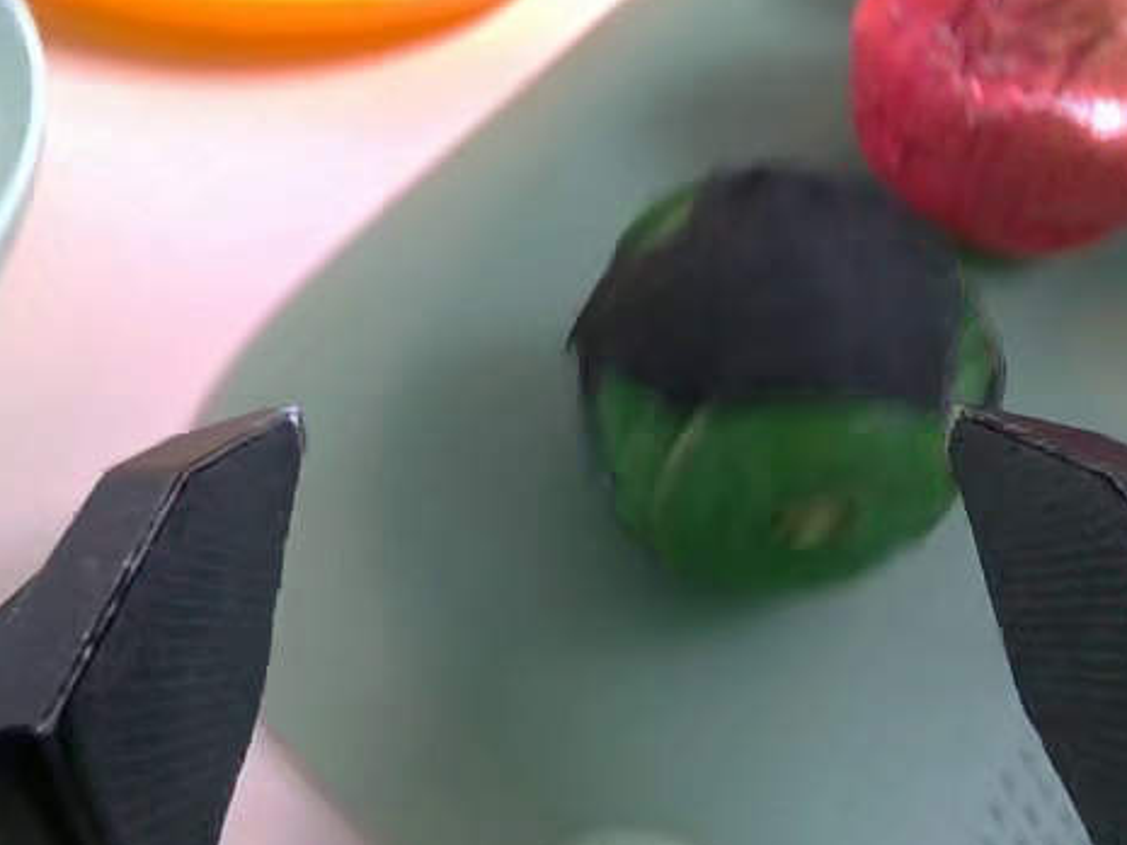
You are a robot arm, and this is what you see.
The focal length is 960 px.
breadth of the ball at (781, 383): 6 centimetres
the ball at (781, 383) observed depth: 12 centimetres
